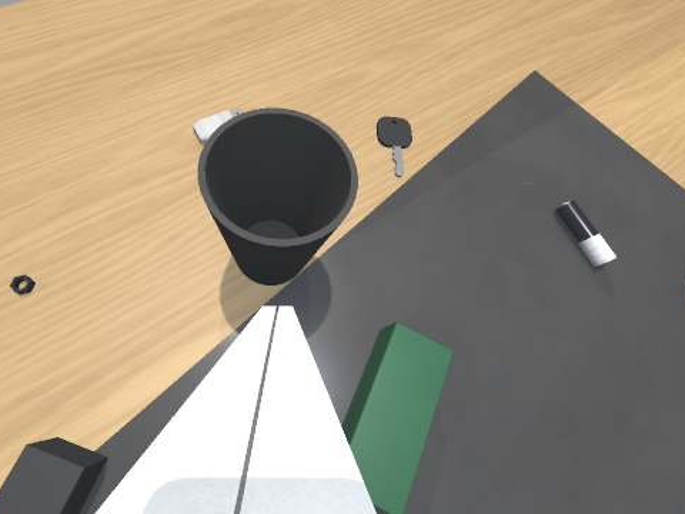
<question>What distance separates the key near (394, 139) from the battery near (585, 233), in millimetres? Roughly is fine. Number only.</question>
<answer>156</answer>
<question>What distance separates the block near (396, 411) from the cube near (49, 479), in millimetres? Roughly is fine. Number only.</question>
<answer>162</answer>
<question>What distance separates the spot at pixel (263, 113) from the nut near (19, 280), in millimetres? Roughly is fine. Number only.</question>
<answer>175</answer>
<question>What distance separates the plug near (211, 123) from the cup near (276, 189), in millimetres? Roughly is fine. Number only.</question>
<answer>90</answer>
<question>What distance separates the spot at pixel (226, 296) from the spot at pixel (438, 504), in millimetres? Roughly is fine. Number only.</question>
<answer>170</answer>
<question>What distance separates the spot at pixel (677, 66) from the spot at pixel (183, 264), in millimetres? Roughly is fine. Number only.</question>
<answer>521</answer>
